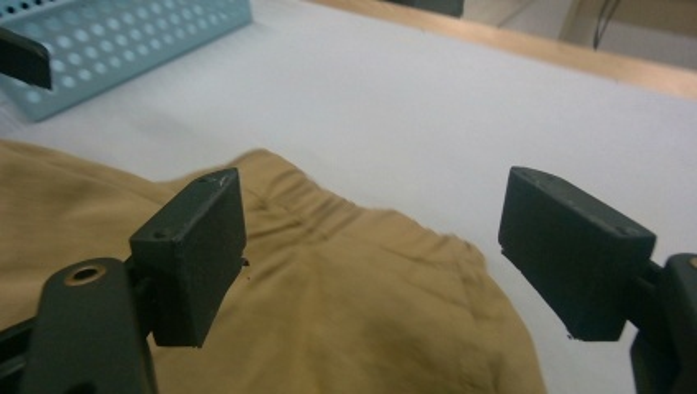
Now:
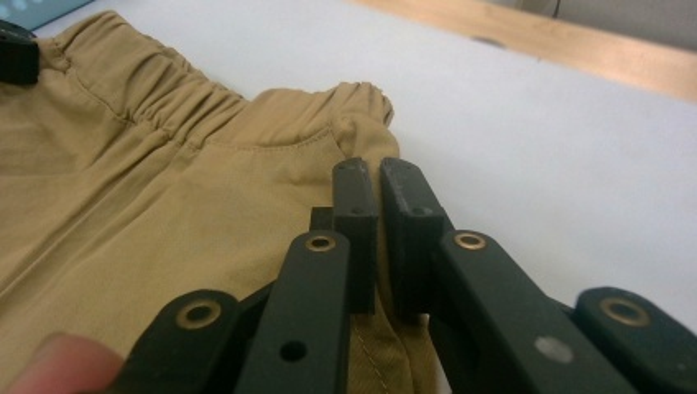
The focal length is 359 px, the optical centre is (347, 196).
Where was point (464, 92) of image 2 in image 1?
[558, 103]
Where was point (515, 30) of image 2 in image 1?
[586, 62]
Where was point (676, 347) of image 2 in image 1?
on the gripper
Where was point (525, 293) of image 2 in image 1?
on the gripper
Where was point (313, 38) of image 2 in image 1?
[423, 61]
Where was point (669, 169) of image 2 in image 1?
out of view
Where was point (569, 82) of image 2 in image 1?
[646, 98]
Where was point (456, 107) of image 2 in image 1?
[554, 113]
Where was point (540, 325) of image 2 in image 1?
on the gripper
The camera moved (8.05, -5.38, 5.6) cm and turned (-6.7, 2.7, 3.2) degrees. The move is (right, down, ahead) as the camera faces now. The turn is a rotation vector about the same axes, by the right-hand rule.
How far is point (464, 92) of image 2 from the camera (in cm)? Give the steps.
Match in image 1: (558, 103)
Lens distortion: small
With the camera's turn undone = (558, 103) rotated by (6.7, -2.7, -3.2) degrees = (537, 48)
Parallax in x = 537 - 464 = 73 px
Pixels from centre = 537 - 347 = 190 px
Depth = (focal length * move right - pixels from centre * move ahead) / parallax = (359 * 8.05 - 190 * 5.6) / 73 = (2889.95 - 1064) / 73 = 1825.95 / 73 = 25.0 cm
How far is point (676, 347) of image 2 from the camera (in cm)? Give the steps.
Match in image 1: it moves with the camera, so can't triangulate
Depth by eye ~ 5.0 cm
